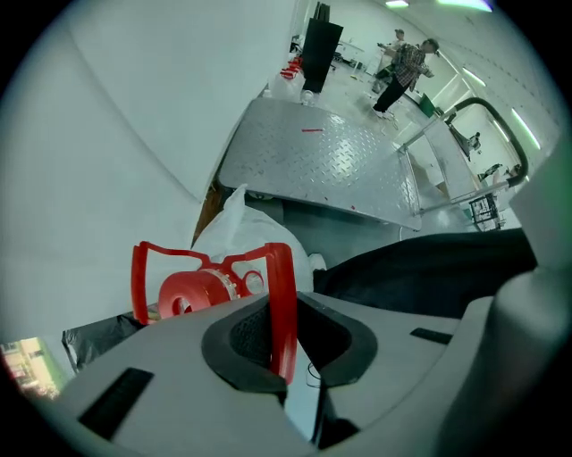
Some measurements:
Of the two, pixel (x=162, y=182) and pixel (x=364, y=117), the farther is pixel (x=364, y=117).
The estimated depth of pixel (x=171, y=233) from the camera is 0.367 meters.
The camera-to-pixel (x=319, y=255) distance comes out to 0.646 meters.
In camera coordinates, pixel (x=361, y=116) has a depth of 1.557 meters.
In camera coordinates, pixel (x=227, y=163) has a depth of 0.505 meters.
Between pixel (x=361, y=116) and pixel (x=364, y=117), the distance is 0.054 meters.
